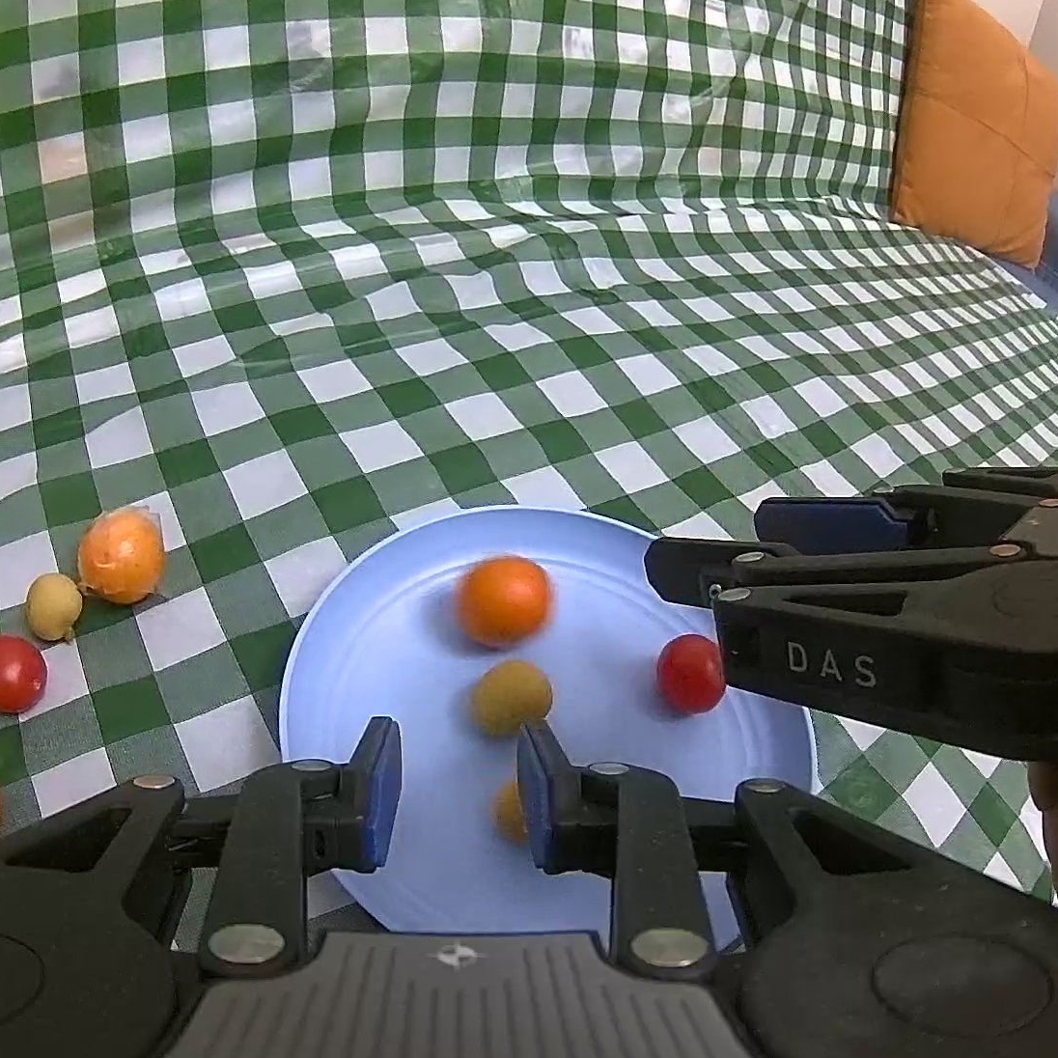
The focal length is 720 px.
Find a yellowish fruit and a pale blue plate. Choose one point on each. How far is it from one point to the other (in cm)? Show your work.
Yellowish fruit: at (511, 694), depth ≈ 25.6 cm
Pale blue plate: at (382, 647), depth ≈ 28.0 cm
Gap across the image ≈ 5.1 cm
Depth gap = 28.0 − 25.6 = 2.4 cm
Distance = √(gap across the image² + depth gap²) = √(5.1² + 2.4²) = 5.6 cm
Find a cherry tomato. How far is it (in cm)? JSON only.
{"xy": [7, 668], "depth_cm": 23.5}
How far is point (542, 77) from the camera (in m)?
0.518
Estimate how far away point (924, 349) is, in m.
0.567
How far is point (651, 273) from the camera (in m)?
0.540
